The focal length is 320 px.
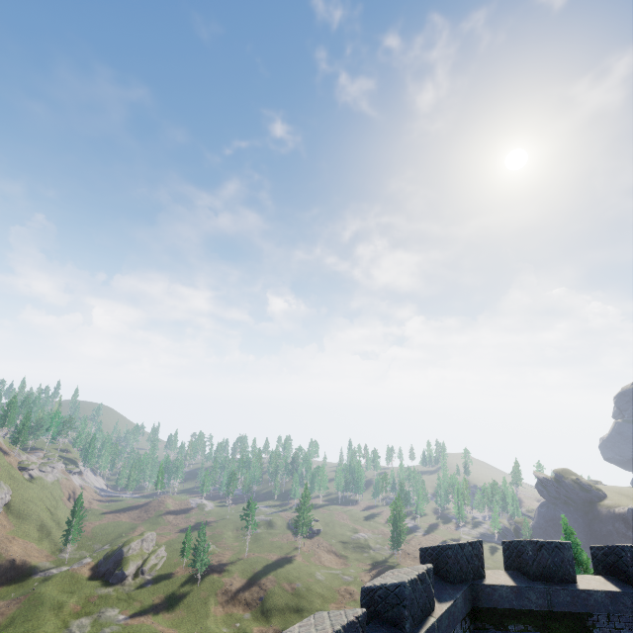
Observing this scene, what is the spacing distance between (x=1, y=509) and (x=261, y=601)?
193 ft

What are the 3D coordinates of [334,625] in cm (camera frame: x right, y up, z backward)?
(31, -525, -538)

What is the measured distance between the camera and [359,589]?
6234 cm

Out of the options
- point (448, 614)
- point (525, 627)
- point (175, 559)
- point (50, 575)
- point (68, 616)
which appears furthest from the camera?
point (175, 559)

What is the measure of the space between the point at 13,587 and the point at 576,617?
87112 millimetres

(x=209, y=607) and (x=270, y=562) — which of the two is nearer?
(x=209, y=607)

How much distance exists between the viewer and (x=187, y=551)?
216ft

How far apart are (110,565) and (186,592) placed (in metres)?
16.6

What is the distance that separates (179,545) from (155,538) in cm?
587

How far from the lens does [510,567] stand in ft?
33.2

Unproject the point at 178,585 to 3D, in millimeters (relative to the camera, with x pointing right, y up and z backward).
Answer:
(-26211, -51012, -60125)

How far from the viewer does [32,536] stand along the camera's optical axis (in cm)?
6944

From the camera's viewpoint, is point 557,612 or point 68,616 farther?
point 68,616

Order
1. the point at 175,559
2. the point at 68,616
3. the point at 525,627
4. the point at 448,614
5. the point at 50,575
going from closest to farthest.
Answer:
the point at 448,614 < the point at 525,627 < the point at 68,616 < the point at 50,575 < the point at 175,559

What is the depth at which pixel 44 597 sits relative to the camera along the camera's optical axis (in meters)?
52.3

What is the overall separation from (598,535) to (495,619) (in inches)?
4011

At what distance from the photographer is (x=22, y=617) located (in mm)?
48281

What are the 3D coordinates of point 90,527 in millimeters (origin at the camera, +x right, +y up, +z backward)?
(-56768, -53041, -79500)

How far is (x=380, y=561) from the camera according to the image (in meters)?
77.3

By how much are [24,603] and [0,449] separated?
143 feet

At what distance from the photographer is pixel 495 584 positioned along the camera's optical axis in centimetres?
891

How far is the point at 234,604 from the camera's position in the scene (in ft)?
193

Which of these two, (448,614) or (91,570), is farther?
(91,570)
